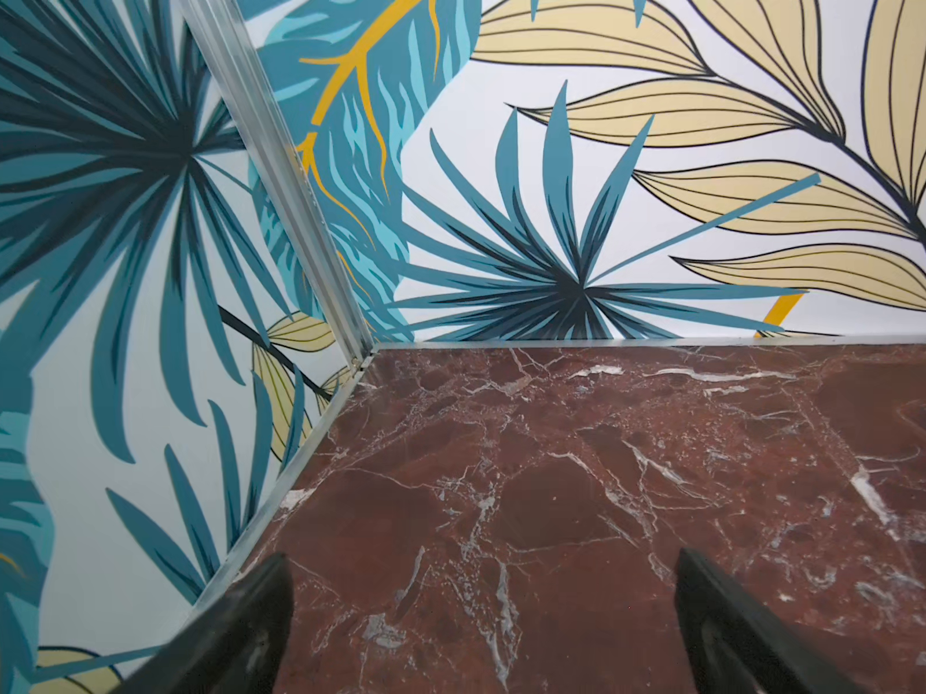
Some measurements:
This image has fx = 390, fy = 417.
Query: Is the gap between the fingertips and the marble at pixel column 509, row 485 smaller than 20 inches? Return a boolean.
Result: true
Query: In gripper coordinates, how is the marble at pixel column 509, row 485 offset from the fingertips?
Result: right: 0.9 inches, down: 6.3 inches, forward: 7.2 inches
